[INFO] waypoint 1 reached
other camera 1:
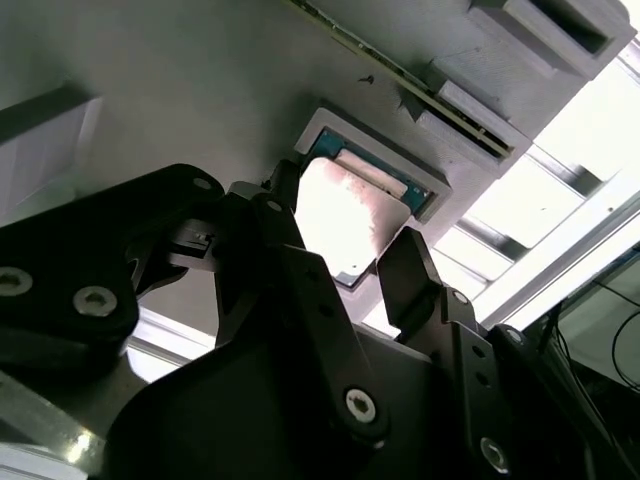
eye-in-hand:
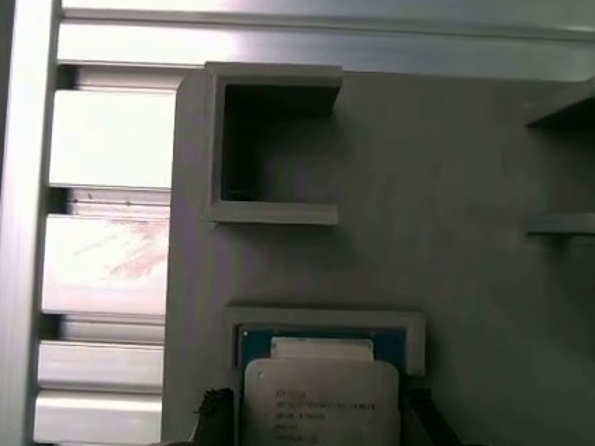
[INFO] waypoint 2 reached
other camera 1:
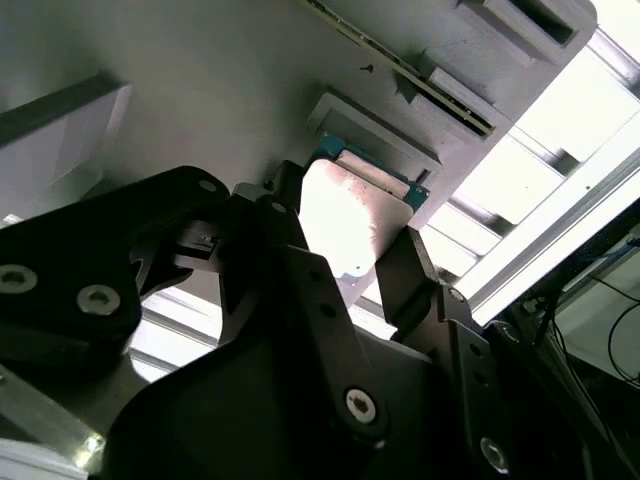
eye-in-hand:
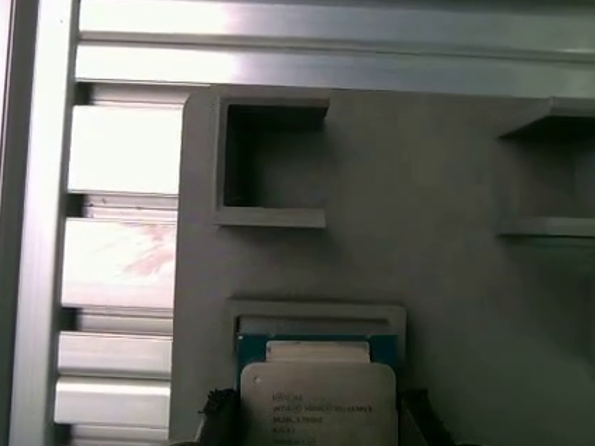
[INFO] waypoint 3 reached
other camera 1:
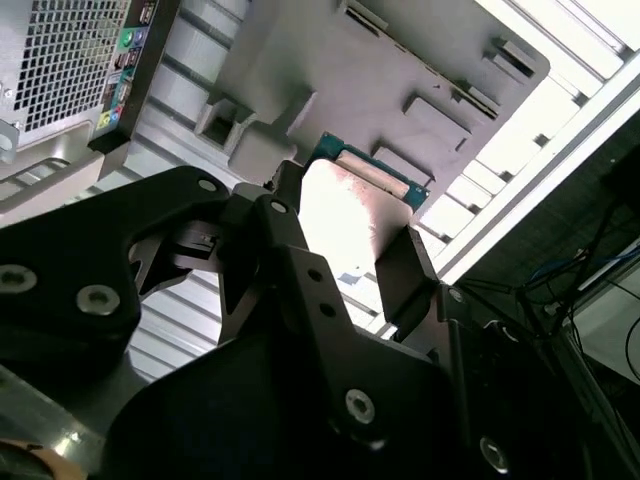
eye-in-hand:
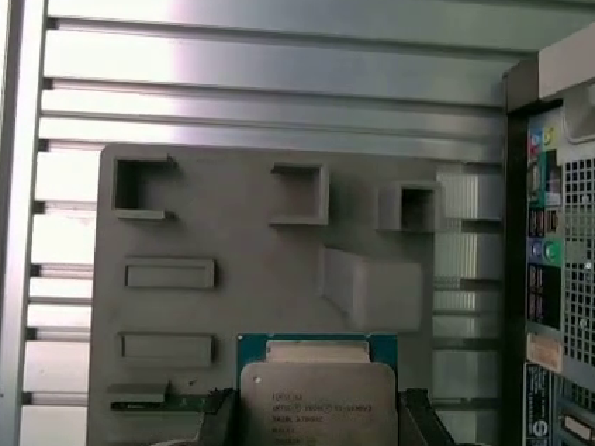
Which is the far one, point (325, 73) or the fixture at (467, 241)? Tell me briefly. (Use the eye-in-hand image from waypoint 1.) My answer is the fixture at (467, 241).
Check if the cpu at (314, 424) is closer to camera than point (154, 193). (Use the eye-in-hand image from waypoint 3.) yes
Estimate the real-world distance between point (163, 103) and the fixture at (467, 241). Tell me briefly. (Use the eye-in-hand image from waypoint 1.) Somewhere around 103mm.
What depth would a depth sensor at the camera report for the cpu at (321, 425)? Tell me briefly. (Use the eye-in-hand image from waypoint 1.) I'd estimate 152mm.
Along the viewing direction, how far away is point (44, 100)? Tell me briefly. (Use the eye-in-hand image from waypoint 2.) 191mm, roughly.
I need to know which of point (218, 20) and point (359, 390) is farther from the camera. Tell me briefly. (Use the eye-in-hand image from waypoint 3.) That's point (218, 20).
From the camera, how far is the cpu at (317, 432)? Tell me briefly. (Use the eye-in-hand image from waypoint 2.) Approximately 150mm.
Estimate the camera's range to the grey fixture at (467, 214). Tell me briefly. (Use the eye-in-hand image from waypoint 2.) I'd estimate 188mm.
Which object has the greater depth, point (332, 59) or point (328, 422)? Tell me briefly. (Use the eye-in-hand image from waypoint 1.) Point (332, 59) is further away.
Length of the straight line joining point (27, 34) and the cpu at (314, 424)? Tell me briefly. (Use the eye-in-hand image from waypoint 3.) Roughly 312mm.
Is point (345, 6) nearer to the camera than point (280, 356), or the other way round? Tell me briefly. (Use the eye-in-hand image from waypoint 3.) It's point (280, 356).
